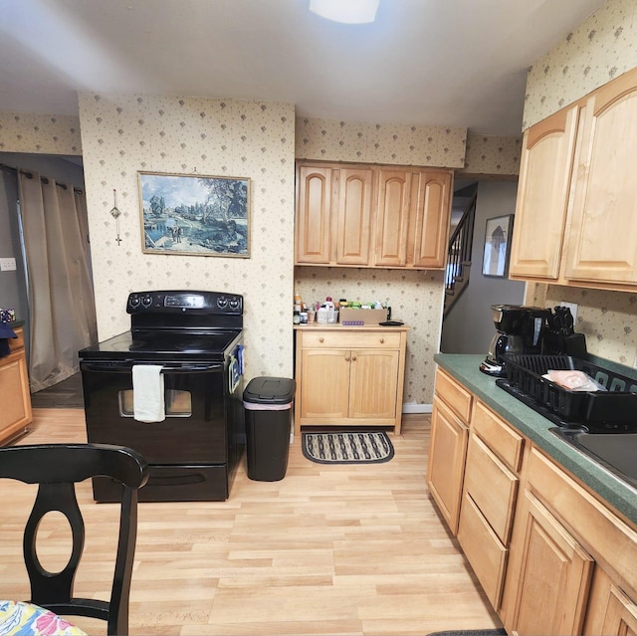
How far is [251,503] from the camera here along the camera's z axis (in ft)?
6.62

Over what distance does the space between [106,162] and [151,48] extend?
901 millimetres

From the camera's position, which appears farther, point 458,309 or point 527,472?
point 458,309

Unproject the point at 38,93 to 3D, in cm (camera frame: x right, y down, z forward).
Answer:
(-191, -153, 232)

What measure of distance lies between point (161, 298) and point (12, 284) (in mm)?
2134

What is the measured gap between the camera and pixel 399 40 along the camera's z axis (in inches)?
66.2

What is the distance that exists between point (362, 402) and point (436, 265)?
1.30m

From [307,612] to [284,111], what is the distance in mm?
2855

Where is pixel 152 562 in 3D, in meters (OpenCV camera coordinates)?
(-0.77, 1.14, 1.59)

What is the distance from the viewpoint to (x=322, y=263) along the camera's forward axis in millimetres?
2787

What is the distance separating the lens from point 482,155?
2938mm

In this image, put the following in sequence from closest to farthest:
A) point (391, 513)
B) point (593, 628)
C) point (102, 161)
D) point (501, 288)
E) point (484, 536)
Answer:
point (593, 628)
point (484, 536)
point (391, 513)
point (102, 161)
point (501, 288)

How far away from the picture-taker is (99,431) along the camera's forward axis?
1883mm

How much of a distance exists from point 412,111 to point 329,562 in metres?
2.89

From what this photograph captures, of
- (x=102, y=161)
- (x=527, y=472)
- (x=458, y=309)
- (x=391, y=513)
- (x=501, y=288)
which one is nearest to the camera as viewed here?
(x=527, y=472)

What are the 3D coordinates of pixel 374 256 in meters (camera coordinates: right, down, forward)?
(0.46, -0.51, 2.80)

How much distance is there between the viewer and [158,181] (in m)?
2.42

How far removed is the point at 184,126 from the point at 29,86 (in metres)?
0.98

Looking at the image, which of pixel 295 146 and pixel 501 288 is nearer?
pixel 295 146

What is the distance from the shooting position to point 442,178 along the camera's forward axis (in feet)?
9.09

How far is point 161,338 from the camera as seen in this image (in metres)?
2.21

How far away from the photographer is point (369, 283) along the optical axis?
10.2ft

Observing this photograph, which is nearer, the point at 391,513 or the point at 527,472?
the point at 527,472
